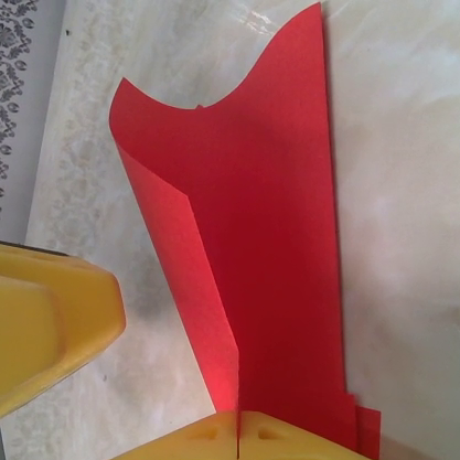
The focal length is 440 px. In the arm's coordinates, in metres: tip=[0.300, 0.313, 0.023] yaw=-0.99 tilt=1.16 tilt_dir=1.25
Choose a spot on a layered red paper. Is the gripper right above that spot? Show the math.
Layered red paper: pixel (232, 181)
Going straight down, the gripper lands at: (241, 433)
Gap right in the image ≈ -0.007 m
Gap up in the image ≈ 0.067 m
Image right, in the arm's axes = (cos(yaw), sin(yaw)) = (cos(-0.99), sin(-0.99)) = (0.549, -0.836)
Image up, in the arm's axes = (-sin(yaw), cos(yaw)) = (0.836, 0.549)
Move = gap right × image right + gap up × image up = -0.007 × (0.549, -0.836) + 0.067 × (0.836, 0.549) = (0.052, 0.043) m
New position = tip + move = (0.300, 0.313) + (0.052, 0.043) = (0.352, 0.356) m
Length of the move = √(0.052² + 0.043²) = 0.067 m
Lined up (within 0.02 m)? 0.067 ≥ 0.02, so no
